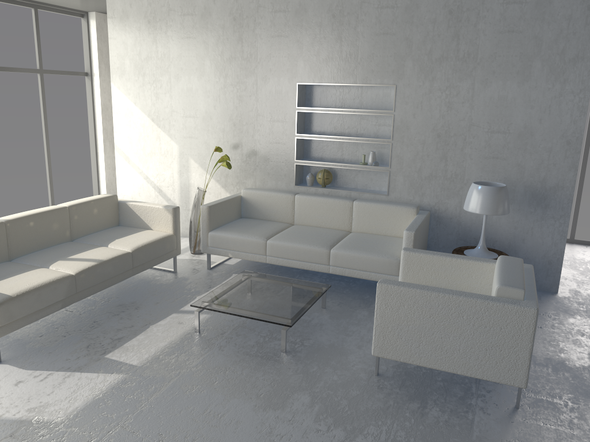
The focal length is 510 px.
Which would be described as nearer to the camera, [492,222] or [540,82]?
[540,82]

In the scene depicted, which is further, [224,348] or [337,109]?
[337,109]

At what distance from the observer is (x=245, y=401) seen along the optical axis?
2674mm

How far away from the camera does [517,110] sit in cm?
413

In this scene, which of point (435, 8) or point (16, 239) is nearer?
point (16, 239)

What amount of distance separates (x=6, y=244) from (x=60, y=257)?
36 cm

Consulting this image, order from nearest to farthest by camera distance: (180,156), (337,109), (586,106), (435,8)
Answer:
(586,106)
(435,8)
(337,109)
(180,156)

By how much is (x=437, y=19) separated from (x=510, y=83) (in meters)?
0.80

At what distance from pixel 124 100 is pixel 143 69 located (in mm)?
423

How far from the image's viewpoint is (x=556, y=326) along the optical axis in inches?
145

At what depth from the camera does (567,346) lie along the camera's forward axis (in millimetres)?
3372

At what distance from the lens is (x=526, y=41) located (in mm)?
4004

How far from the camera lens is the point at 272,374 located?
9.64 feet

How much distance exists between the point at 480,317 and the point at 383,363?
75 centimetres

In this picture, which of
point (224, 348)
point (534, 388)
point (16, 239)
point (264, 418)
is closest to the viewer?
point (264, 418)

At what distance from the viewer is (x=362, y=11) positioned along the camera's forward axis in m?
4.43

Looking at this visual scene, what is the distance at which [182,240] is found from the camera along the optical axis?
18.1 ft

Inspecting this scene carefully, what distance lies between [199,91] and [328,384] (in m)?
3.45

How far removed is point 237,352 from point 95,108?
188 inches

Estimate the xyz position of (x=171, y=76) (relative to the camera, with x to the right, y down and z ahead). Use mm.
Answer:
(-1281, -1502, 5296)

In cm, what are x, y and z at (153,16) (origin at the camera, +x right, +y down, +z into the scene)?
(-145, -209, 523)

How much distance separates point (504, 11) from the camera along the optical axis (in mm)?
4021

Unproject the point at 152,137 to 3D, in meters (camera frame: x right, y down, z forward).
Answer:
(-1.55, -0.90, 5.55)
